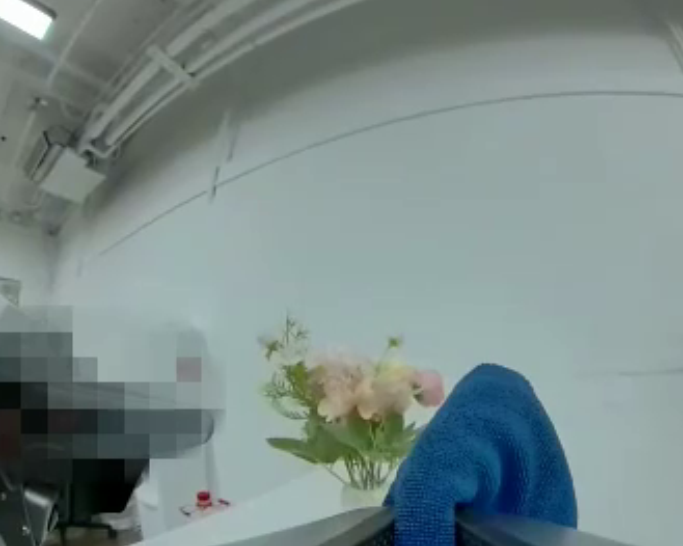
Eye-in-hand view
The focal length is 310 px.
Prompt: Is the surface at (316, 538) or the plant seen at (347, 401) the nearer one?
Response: The surface at (316, 538).

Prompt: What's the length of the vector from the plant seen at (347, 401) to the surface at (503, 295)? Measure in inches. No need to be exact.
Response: 34 inches.

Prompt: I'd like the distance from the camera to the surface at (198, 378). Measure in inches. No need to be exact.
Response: 65 inches.

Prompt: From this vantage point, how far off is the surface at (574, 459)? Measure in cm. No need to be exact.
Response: 64 centimetres.

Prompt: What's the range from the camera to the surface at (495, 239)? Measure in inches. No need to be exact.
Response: 39 inches.

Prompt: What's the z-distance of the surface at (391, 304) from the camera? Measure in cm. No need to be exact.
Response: 115 centimetres.

